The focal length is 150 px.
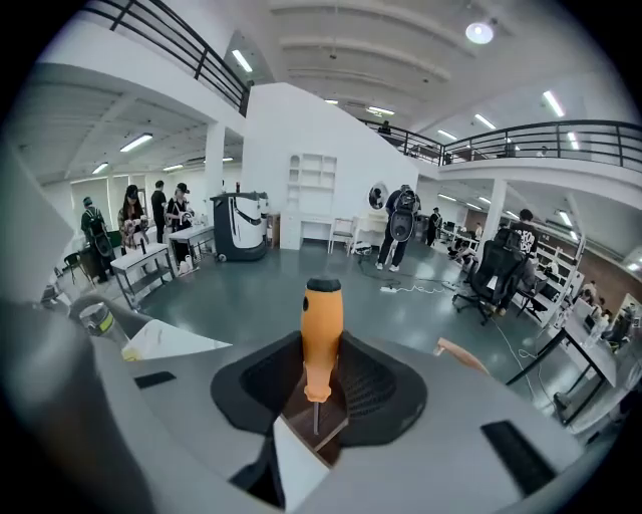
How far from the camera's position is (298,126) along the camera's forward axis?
2435 mm

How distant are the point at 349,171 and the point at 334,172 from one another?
30.6 cm

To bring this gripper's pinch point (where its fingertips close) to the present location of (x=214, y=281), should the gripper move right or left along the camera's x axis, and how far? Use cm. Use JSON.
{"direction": "left", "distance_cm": 135.7}

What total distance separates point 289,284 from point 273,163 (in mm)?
2508

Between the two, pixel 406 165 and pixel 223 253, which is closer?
pixel 223 253

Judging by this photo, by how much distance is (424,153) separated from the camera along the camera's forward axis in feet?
12.832

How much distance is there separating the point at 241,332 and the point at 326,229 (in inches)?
105.89

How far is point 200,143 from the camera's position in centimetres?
280.0

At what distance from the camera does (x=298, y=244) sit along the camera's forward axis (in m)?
2.937

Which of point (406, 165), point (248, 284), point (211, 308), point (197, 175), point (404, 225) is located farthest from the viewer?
point (197, 175)

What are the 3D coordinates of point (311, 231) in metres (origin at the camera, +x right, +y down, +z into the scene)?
(-0.236, -0.630, 3.372)

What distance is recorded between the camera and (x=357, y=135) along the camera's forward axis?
8.126 feet

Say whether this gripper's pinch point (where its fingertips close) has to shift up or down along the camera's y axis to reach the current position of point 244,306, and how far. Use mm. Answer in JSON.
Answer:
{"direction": "down", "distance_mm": 423}

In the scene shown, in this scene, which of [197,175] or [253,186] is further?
[197,175]

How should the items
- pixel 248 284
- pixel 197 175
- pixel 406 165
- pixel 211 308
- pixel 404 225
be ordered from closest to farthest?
pixel 211 308 → pixel 248 284 → pixel 404 225 → pixel 406 165 → pixel 197 175

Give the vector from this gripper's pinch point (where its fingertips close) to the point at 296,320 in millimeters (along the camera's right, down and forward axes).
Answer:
(-229, 515, 1232)

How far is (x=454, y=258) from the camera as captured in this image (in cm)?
380.2

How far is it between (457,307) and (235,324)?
103.60 inches

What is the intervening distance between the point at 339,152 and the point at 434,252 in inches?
157.22

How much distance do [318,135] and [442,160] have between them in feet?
14.874

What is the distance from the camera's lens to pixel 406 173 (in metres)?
2.780

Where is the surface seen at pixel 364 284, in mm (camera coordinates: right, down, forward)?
(580, 343, 2006)

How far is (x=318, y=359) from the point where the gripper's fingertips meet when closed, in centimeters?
3.0

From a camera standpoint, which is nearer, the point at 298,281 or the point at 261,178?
the point at 298,281

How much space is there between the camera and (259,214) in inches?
88.42

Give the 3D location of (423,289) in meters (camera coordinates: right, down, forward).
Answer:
(1.518, 0.451, 1.997)

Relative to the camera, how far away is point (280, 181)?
9.363 feet
